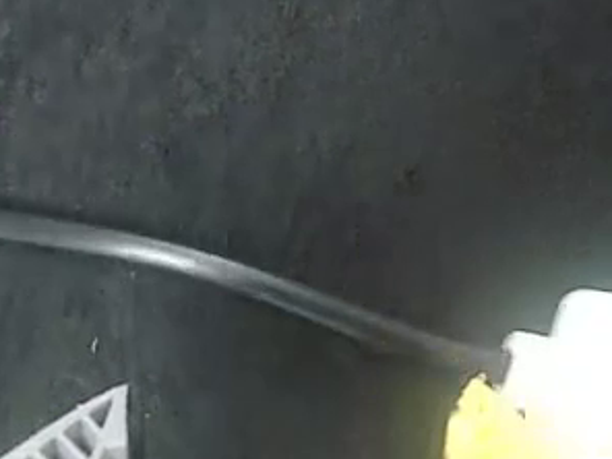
| real distance pixel column 486, row 98 to pixel column 168, row 375 | 0.065 metres |
| pixel column 379, row 249 distance from viewpoint | 0.147 metres |
| pixel column 486, row 98 camera depth | 0.146 metres |
